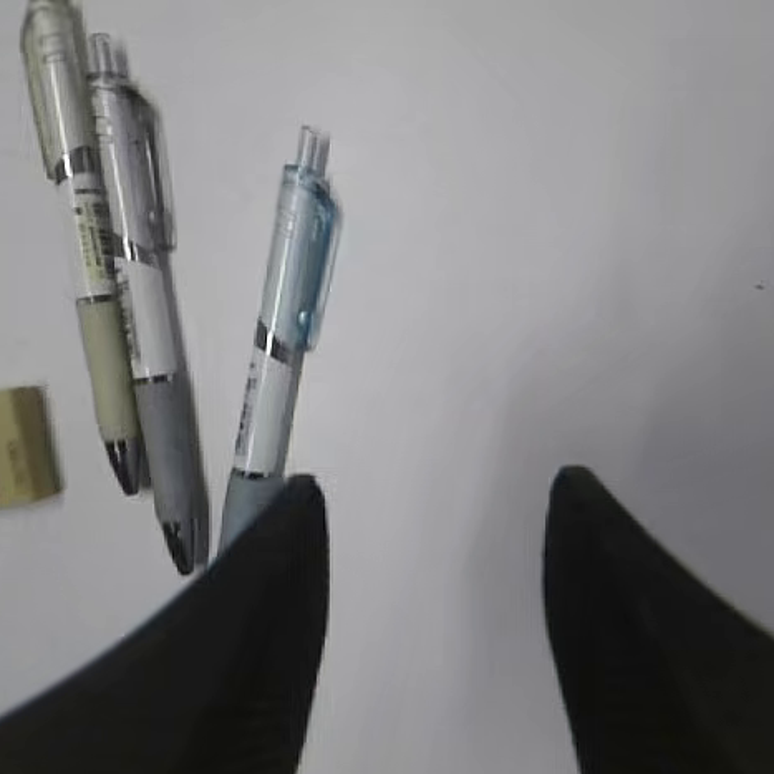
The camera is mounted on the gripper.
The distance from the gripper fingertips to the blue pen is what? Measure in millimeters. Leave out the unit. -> 107
